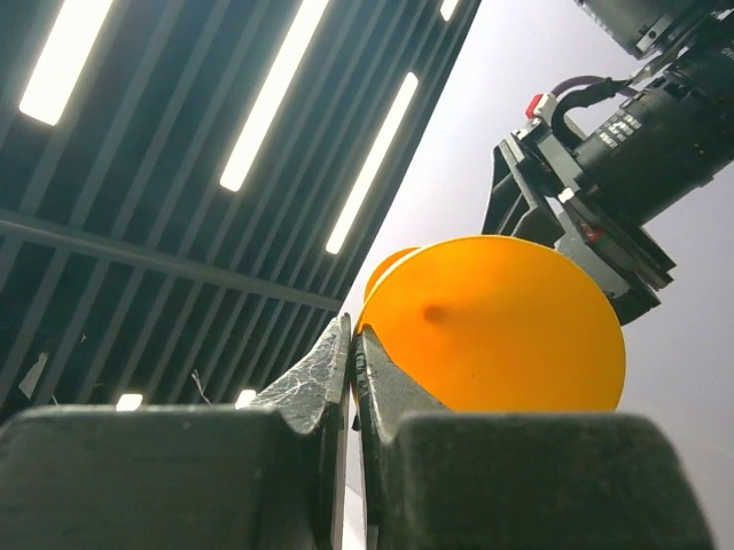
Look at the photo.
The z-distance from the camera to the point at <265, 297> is 248.3 cm.
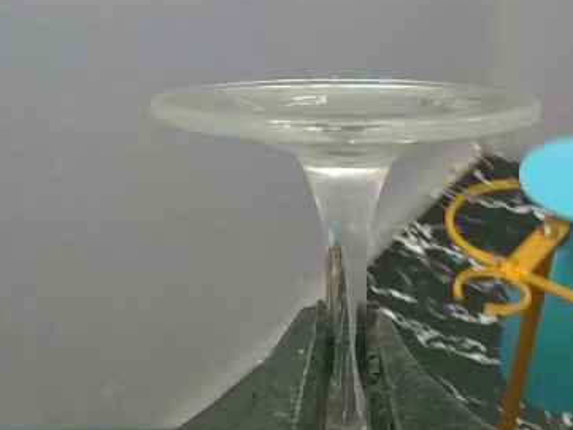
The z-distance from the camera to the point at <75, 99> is 47.4 cm.
